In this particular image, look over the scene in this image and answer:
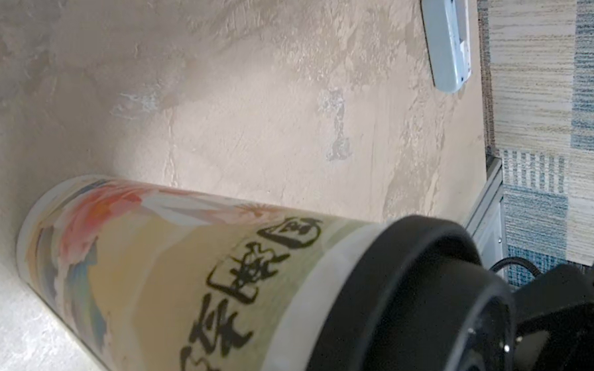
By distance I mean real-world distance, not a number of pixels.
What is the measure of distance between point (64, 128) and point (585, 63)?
0.590 metres

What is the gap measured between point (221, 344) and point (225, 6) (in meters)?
0.178

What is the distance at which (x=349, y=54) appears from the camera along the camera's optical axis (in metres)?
0.314

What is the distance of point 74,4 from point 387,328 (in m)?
0.169

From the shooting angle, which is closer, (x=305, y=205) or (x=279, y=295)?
(x=279, y=295)

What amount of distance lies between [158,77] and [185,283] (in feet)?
0.412

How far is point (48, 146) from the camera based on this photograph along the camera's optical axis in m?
0.185

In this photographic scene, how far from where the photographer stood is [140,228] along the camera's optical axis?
0.141 meters

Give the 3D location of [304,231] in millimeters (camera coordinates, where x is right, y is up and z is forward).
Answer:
(2, -11, 113)

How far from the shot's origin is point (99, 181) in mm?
182

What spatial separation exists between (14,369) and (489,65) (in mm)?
603

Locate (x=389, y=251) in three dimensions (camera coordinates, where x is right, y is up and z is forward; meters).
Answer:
(0.021, -0.014, 0.098)

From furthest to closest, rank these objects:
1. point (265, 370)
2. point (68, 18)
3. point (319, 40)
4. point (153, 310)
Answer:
point (319, 40) > point (68, 18) > point (153, 310) > point (265, 370)

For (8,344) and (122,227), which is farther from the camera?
(8,344)

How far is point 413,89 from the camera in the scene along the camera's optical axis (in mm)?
391

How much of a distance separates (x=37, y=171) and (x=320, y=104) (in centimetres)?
17.2

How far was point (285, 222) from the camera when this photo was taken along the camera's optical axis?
4.66 inches

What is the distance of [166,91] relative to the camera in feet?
0.714

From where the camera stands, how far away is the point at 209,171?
0.245 meters

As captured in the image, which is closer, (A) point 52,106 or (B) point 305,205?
(A) point 52,106

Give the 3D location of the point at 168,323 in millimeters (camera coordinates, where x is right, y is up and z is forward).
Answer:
(-32, -32, 115)

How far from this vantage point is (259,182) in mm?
273

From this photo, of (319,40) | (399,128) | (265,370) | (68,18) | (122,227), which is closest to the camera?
(265,370)
